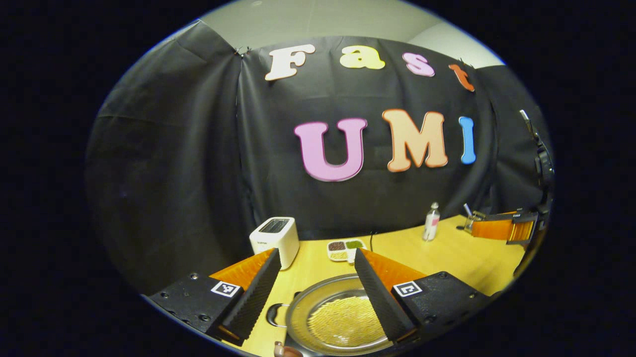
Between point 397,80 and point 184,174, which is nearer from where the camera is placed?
point 184,174

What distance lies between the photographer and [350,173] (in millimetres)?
677

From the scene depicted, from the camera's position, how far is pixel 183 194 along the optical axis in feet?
1.265

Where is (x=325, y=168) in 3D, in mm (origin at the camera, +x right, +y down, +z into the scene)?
(33, -71, 692)

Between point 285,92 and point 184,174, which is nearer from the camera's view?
point 184,174

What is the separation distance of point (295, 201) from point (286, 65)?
820mm

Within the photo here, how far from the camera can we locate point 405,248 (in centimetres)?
51.9

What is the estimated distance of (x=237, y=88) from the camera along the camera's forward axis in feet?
2.116

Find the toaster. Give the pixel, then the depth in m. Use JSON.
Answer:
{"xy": [275, 239], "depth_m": 0.442}

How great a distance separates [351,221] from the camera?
71.8cm

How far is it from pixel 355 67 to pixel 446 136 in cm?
59.4

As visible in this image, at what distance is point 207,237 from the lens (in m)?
0.453

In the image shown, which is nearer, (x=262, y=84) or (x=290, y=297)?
(x=290, y=297)

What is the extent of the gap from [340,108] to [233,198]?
665 mm

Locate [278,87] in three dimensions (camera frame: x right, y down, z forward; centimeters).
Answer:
(-20.0, -54.6, 64.9)

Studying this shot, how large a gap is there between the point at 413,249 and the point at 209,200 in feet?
2.692

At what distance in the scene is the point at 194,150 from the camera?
436 mm

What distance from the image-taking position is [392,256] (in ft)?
1.604
